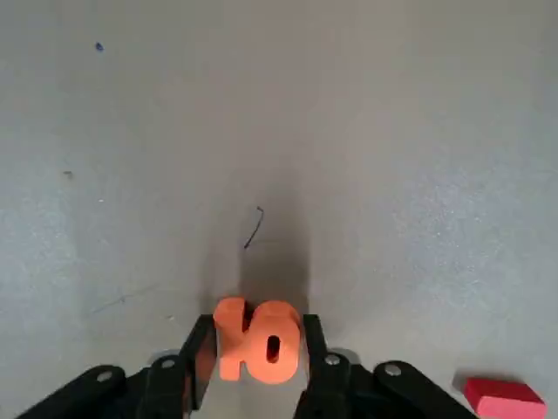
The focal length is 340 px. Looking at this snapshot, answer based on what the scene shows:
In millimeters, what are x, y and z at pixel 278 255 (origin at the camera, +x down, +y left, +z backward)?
(20, 1, -155)

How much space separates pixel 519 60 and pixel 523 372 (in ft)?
0.474

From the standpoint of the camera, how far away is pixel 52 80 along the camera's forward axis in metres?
0.140

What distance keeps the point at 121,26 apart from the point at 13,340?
6.30 inches

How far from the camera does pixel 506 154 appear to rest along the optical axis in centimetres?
14.2

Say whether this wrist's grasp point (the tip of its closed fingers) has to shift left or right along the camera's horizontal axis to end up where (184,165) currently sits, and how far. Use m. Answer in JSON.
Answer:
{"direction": "left", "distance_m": 0.033}

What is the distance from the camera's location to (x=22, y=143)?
14.7 centimetres

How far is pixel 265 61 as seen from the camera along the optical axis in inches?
5.37

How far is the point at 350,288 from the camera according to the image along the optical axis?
0.157 metres

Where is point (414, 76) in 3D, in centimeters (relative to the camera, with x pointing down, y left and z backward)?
(-5.5, -5.4, -13.6)

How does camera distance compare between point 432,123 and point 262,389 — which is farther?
point 262,389

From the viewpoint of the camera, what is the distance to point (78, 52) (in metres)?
0.138

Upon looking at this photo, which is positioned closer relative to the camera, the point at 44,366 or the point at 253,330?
the point at 253,330

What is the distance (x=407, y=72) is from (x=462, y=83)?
0.90 inches

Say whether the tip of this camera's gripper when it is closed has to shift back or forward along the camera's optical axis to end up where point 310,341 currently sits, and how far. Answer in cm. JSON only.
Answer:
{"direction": "back", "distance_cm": 3.4}

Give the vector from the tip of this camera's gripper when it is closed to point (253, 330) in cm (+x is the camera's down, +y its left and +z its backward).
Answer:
(-0.3, 0.3, 1.1)

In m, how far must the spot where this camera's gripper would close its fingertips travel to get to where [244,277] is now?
0.025

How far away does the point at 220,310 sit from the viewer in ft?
0.495

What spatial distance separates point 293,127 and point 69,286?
130mm

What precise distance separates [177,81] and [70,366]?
5.96 inches

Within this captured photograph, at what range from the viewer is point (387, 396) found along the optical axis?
0.095 meters

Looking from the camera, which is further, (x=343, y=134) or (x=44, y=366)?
(x=44, y=366)

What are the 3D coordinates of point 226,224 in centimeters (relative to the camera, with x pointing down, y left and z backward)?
(0.6, 2.4, -15.2)

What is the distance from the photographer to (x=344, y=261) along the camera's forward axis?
0.507ft

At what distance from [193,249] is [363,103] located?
98 millimetres
